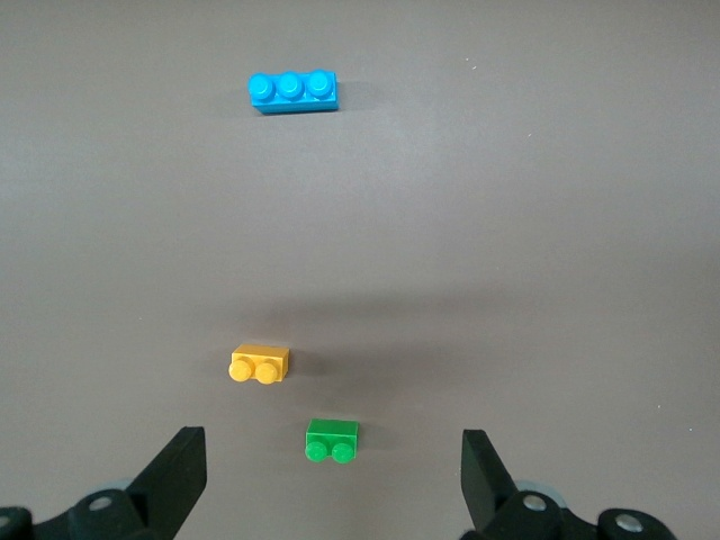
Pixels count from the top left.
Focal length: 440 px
Q: Of the gripper's right or left sides in the wrist camera view, which one has the blue three-stud brick seen at column 288, row 92?
A: Left
Q: If fog creeps into the image from the top edge, which of the small green brick seen at column 329, row 438 or the blue three-stud brick seen at column 288, row 92 is swallowed first?
A: The blue three-stud brick
